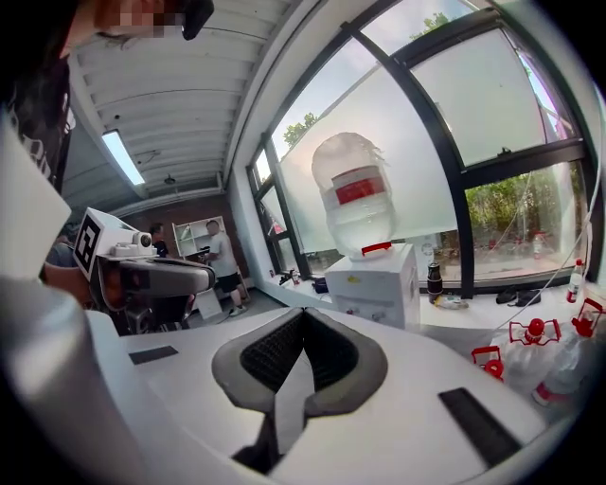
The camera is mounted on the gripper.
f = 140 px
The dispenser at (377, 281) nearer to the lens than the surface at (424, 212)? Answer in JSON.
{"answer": true}
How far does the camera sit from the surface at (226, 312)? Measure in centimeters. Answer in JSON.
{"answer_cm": 229.0}
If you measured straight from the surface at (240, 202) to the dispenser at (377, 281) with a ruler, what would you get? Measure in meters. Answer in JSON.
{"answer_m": 2.630}
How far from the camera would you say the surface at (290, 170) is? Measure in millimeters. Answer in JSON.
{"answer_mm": 1698}
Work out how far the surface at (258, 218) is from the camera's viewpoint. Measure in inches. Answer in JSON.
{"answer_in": 103.4}
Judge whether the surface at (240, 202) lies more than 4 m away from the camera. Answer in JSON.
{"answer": false}
